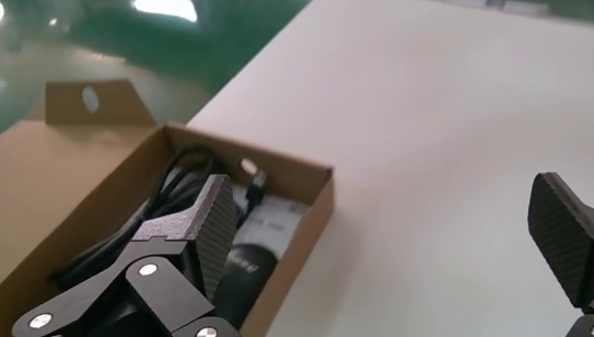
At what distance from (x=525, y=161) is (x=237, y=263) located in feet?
1.05

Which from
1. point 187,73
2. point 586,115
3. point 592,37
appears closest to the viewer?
point 586,115

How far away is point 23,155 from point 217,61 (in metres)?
1.77

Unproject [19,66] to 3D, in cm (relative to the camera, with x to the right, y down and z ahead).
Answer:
(-125.5, -46.8, 229.2)

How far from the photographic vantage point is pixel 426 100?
585 mm

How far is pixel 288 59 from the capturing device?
27.07 inches

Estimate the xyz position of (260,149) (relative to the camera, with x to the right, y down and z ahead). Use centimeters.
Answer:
(-3.1, -1.8, 44.2)

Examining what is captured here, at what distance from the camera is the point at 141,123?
1.613ft

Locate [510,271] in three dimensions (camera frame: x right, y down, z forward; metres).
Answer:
(0.184, 0.089, 0.394)

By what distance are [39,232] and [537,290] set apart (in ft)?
1.32

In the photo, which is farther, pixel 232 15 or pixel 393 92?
pixel 232 15

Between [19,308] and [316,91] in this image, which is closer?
[19,308]

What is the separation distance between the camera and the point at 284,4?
256.8cm

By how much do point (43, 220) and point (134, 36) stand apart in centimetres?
222.3

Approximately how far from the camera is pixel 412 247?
16.64 inches

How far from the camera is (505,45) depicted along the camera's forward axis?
2.176 feet

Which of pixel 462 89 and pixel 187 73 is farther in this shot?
pixel 187 73

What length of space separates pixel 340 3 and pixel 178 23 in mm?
1884

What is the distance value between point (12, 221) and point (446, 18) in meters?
0.64

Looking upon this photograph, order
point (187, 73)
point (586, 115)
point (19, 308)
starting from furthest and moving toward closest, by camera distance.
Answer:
point (187, 73) → point (586, 115) → point (19, 308)

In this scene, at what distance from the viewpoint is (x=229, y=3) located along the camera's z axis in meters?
2.64

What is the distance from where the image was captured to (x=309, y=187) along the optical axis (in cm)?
44.5

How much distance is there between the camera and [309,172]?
0.43m
